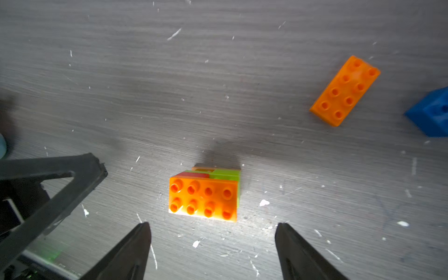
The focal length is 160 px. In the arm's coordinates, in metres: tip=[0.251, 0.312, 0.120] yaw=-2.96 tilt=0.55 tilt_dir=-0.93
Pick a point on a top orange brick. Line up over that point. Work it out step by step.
Top orange brick: pixel (352, 82)
Spot straight below the gripper: (230, 206)
Error right in the picture ≈ 0.113 m
Error up in the picture ≈ 0.108 m
Picture right, in the arm's axes = (cos(yaw), sin(yaw)) = (cos(-2.96), sin(-2.96)) = (-0.984, -0.181)
Picture up, in the arm's axes = (-sin(yaw), cos(yaw)) = (0.181, -0.984)
Move = error right · picture right + error up · picture up = 0.113 · (-0.984, -0.181) + 0.108 · (0.181, -0.984) = (-0.092, -0.127) m
New position = tip + move = (0.251, 0.312) + (-0.092, -0.127) = (0.159, 0.185) m
Distance to move = √((-0.092)² + (-0.127)²) = 0.157 m
Lined up to begin with (within 0.02 m)? 0.157 ≥ 0.02, so no
